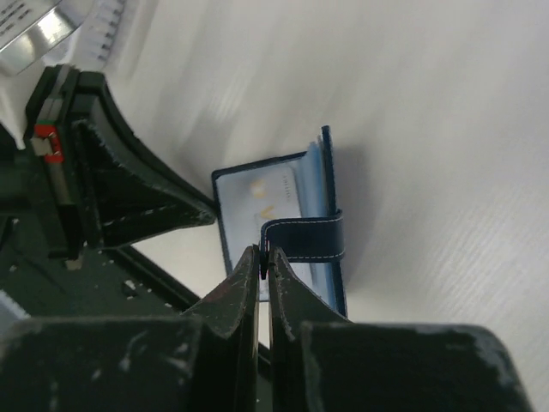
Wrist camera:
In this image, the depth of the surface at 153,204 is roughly 8.8 inches.
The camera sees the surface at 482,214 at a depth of 7.8 inches.
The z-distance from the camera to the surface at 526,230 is 7.5 inches.
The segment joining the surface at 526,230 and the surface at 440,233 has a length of 1.8 inches.
